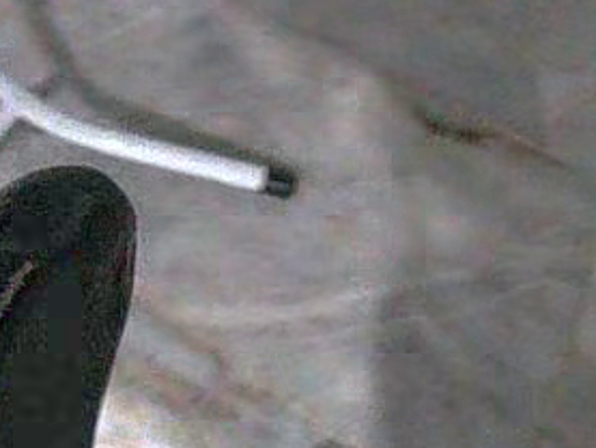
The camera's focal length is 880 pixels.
The camera depth at the surface at (519, 266) is 75 cm.
Measured from the camera, the surface at (384, 91) is 83 cm away.
The image puts the surface at (508, 291) at a depth of 74 cm.
